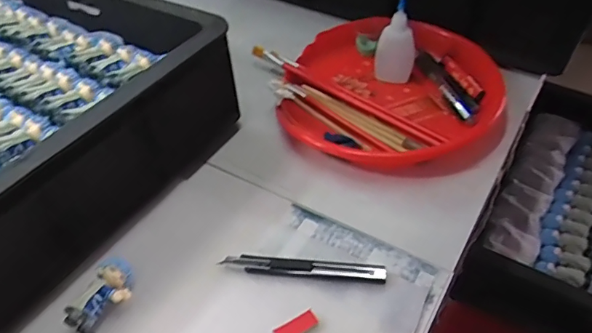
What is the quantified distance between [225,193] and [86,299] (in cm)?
15.6

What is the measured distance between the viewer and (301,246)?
428 millimetres

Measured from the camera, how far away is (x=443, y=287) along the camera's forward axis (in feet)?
1.321

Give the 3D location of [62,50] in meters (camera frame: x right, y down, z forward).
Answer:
(-0.252, -0.125, 0.529)

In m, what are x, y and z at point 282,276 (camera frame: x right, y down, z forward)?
(-0.011, 0.091, 0.405)

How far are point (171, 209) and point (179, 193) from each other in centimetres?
2.7

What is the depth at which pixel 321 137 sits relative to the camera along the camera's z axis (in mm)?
503

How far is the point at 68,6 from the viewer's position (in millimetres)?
573

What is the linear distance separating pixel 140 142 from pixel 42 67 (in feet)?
0.457

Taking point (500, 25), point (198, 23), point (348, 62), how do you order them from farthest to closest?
point (500, 25)
point (348, 62)
point (198, 23)

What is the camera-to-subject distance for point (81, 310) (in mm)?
369

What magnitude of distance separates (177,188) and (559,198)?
1.755 ft

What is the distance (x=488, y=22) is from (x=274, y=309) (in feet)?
1.750

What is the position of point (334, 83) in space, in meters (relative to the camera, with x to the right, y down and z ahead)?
(0.045, -0.099, 0.581)

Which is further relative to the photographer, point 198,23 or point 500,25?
point 500,25

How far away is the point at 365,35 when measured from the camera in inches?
24.06

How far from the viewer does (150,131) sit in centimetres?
47.4

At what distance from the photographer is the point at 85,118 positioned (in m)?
0.424

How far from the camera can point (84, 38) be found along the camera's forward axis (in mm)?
544

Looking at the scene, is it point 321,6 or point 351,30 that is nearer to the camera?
point 351,30

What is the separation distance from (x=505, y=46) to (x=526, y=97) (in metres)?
0.208

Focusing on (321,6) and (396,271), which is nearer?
(396,271)

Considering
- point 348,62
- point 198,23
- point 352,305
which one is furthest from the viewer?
point 348,62
